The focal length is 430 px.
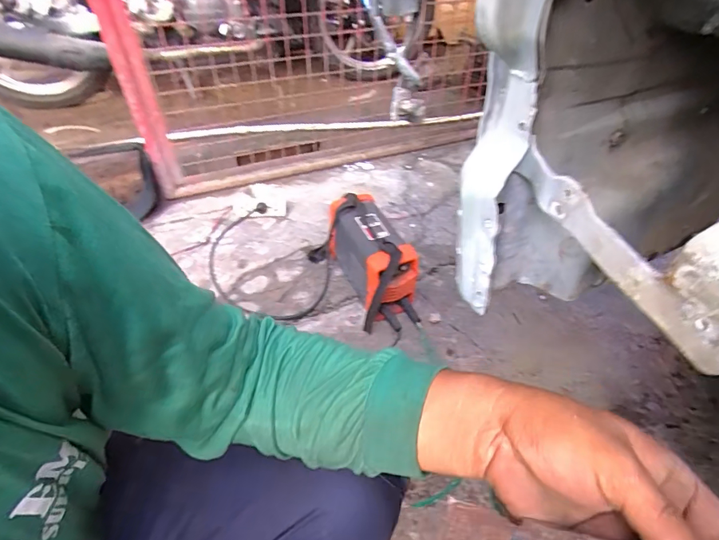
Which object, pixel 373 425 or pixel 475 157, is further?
pixel 475 157

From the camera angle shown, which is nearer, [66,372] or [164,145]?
[66,372]

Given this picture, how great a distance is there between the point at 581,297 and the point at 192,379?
98.9 centimetres

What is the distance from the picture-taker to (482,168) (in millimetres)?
419

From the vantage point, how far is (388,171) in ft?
4.804

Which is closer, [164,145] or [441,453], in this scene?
[441,453]

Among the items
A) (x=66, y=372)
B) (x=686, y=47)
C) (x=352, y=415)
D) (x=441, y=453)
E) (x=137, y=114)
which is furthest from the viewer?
(x=137, y=114)

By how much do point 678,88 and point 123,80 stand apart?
1159mm

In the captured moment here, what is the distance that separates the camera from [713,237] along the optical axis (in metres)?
0.235

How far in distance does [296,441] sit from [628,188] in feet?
1.444

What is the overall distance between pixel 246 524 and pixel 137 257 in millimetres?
242

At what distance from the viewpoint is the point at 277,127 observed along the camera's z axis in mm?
1644

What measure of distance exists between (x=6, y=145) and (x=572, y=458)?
29.1cm

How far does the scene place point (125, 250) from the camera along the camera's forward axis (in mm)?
239

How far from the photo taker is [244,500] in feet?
1.169

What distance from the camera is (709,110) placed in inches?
19.73

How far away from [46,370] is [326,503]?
0.234 meters

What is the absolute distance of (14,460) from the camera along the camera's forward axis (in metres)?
0.193

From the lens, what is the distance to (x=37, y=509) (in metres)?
0.221

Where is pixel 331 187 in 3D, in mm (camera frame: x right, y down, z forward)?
(-87, -265, 1369)

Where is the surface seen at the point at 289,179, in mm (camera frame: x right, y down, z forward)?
(-225, -294, 1401)

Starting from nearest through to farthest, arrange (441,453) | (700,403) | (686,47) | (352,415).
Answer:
(441,453) < (352,415) < (686,47) < (700,403)

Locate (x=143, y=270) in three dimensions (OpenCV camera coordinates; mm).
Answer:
(-122, 0, 248)
